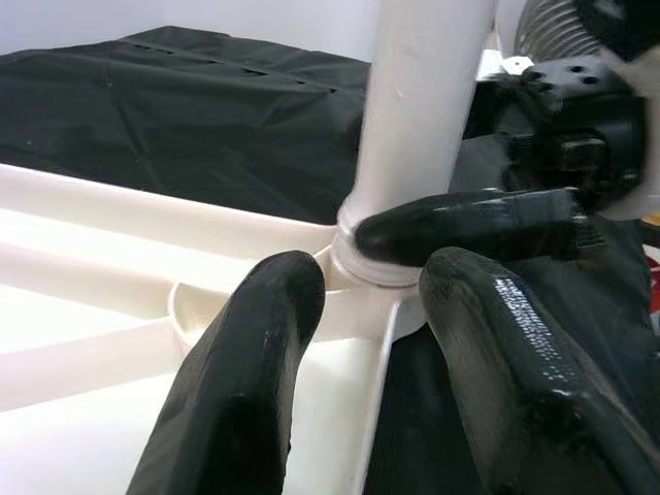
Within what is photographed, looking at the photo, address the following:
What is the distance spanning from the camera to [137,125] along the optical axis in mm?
315

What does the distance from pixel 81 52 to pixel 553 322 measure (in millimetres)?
464

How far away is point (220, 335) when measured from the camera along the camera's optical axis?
6.5 centimetres

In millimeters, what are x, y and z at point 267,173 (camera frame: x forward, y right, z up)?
(275, -44, 48)

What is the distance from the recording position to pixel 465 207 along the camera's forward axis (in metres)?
0.138

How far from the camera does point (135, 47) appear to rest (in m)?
0.440

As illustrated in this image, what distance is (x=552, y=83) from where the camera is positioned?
0.158 meters

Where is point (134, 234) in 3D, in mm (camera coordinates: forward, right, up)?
(198, -94, 6)

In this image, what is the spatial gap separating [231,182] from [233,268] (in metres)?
0.089

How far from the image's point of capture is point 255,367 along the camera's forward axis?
0.061 metres

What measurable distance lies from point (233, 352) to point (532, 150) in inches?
5.83

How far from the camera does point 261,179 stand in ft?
0.881

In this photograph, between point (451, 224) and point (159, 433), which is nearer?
point (159, 433)

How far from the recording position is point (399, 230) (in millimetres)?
144

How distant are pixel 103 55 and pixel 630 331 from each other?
464 mm

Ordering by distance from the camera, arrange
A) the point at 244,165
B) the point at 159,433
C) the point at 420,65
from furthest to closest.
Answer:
the point at 244,165
the point at 420,65
the point at 159,433

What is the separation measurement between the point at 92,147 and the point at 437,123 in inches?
9.86

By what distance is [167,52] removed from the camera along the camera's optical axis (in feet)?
1.471

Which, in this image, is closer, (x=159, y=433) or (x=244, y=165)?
(x=159, y=433)

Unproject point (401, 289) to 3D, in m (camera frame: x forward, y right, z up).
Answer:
(0.161, 0.025, -0.016)

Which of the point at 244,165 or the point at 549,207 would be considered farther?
the point at 244,165

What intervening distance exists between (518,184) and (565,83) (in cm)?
4.1

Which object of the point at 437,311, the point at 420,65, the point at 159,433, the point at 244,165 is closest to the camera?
the point at 159,433
